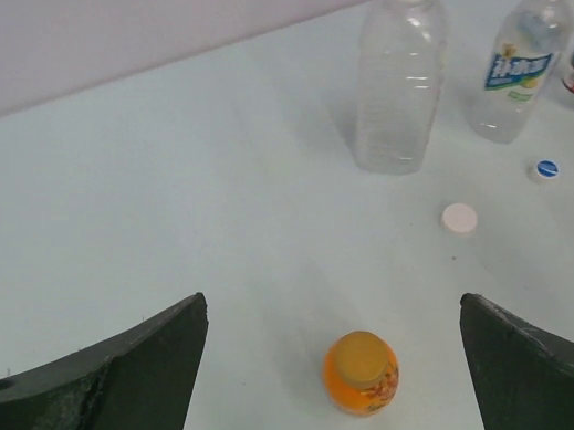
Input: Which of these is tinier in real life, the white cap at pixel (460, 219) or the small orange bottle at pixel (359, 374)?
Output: The white cap
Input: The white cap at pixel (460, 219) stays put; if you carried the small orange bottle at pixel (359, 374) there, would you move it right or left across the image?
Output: Right
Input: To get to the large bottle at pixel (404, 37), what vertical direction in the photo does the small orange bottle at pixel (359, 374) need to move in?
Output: Up
